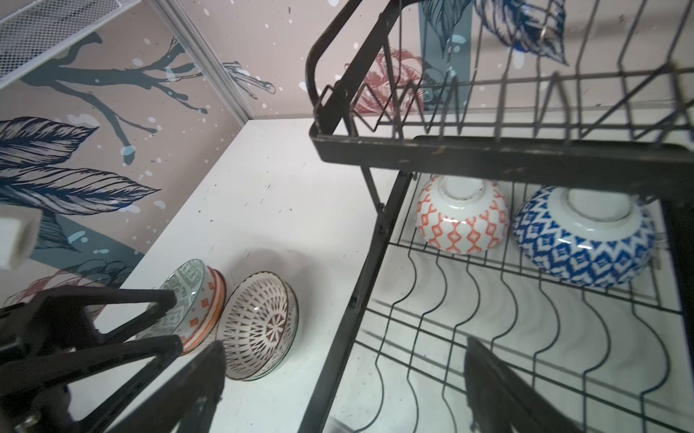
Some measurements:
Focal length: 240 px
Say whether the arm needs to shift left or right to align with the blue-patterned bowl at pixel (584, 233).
right
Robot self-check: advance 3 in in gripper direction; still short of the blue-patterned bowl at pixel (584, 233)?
yes
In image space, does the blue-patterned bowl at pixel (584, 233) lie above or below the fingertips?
above
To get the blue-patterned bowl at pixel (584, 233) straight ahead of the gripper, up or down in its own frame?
down
